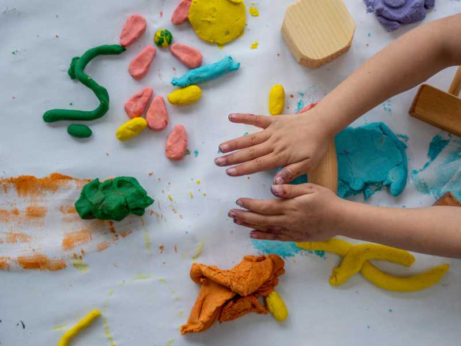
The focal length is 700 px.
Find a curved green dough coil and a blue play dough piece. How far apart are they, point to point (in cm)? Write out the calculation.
Curved green dough coil: at (89, 83), depth ≈ 77.3 cm
Blue play dough piece: at (368, 161), depth ≈ 77.6 cm
Offset across the image ≈ 32.2 cm
Depth offset = 77.6 − 77.3 = 0.3 cm
Straight-line distance = √(offset across the image² + depth offset²) = √(32.2² + 0.3²) = 32.2 cm
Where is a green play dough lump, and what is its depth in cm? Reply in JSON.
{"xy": [112, 199], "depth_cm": 74.9}
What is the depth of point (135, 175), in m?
0.782
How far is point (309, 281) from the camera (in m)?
0.782
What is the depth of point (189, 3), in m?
0.788
